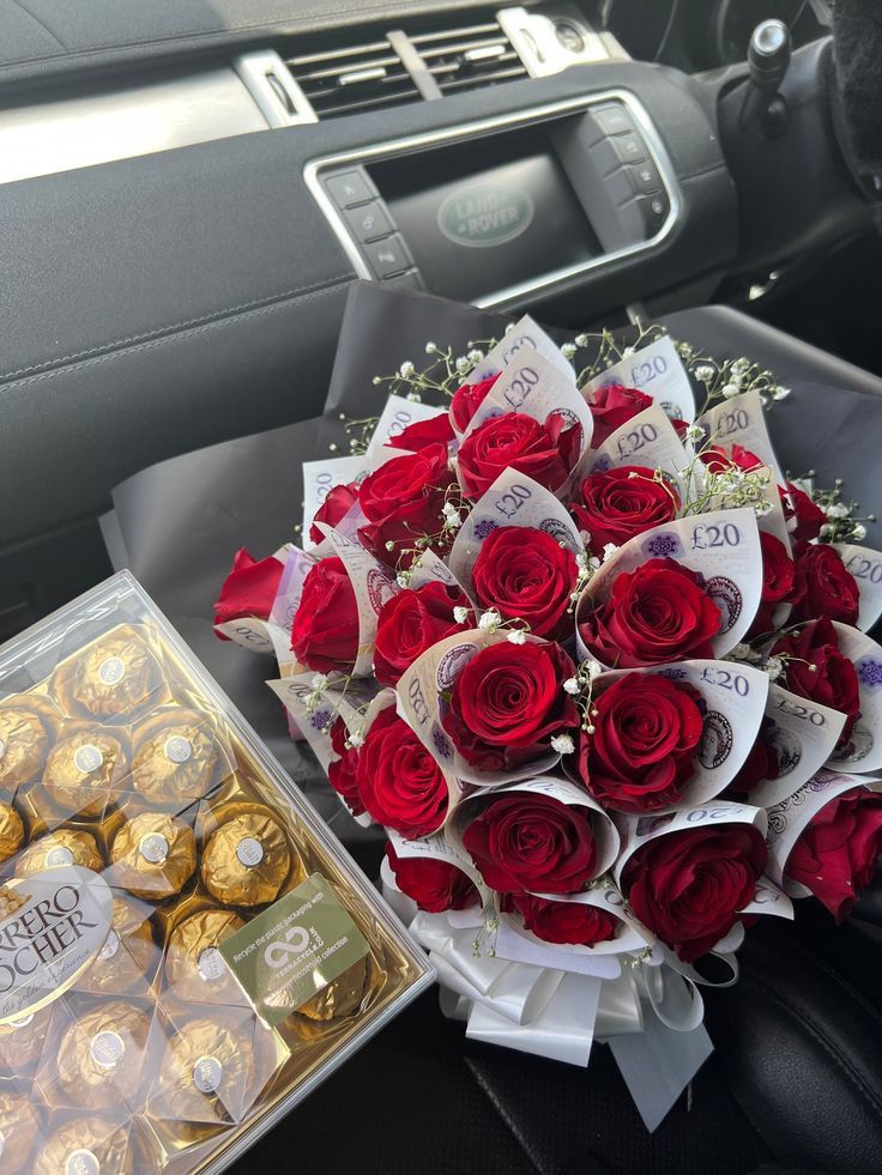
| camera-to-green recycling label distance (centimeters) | 37.4 |
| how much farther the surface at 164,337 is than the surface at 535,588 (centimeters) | 13.7 |
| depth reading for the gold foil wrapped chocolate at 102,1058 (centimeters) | 36.5 |
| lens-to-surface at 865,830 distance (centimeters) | 35.0 |
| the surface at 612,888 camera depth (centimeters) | 35.7 |
